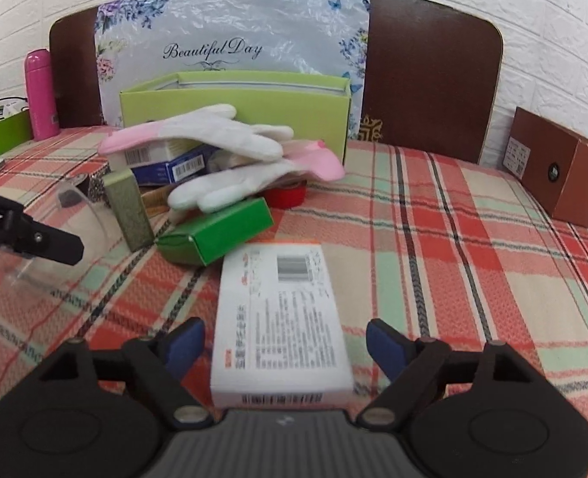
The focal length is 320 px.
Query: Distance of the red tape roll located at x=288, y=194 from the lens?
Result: It's about 11 in away.
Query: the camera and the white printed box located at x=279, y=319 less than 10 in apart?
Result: yes
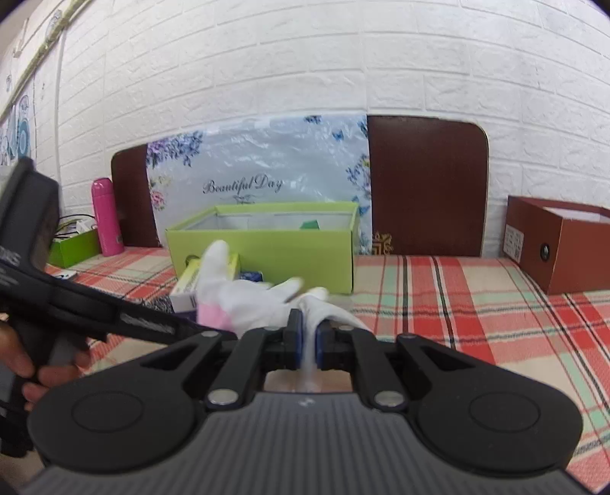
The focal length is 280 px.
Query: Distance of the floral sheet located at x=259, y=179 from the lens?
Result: It's about 20 in away.
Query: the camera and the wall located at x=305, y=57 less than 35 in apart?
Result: yes
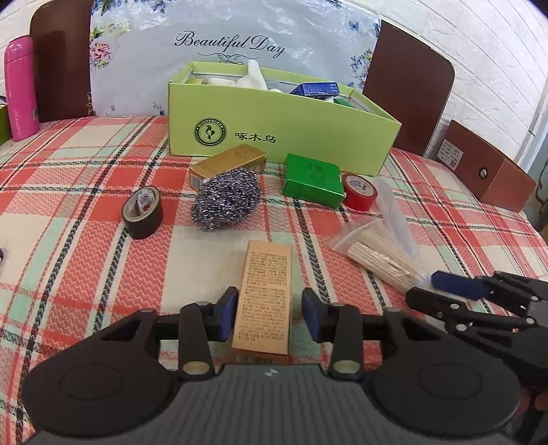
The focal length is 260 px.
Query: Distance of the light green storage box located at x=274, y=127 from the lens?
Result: It's about 10 in away.
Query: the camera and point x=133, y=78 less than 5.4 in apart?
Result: no
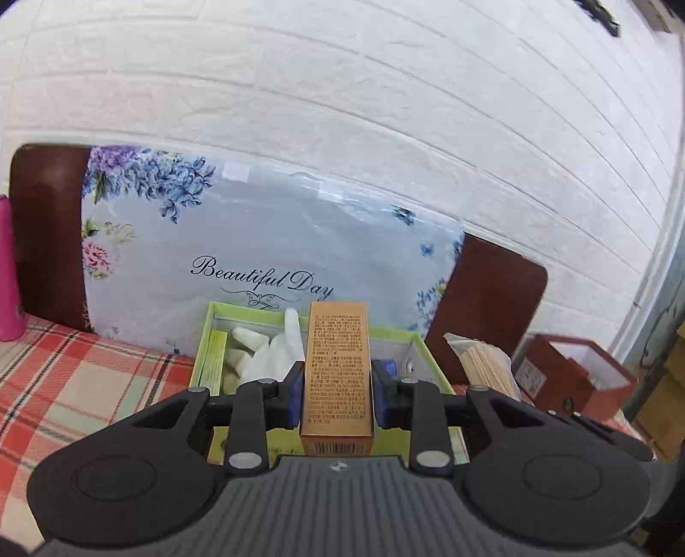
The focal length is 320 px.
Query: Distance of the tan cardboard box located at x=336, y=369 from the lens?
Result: It's about 5 in away.
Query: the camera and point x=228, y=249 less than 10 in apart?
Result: no
